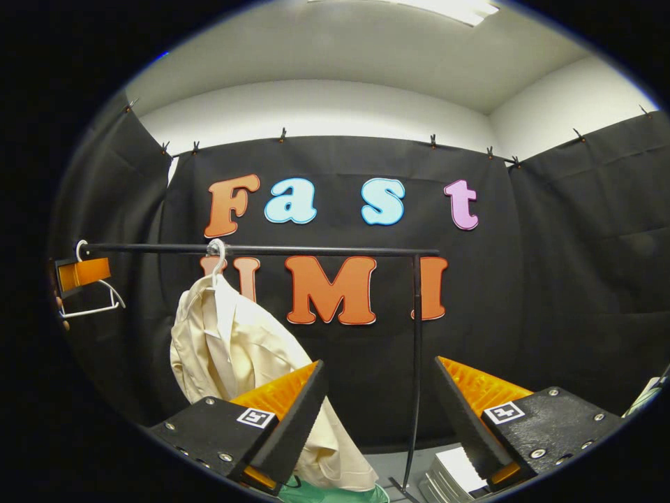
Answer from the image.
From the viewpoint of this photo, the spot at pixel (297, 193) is 99.8cm away.
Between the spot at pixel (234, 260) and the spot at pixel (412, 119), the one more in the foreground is the spot at pixel (234, 260).
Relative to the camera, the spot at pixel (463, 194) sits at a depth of 100.9cm.
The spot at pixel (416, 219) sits 98.4cm from the camera.
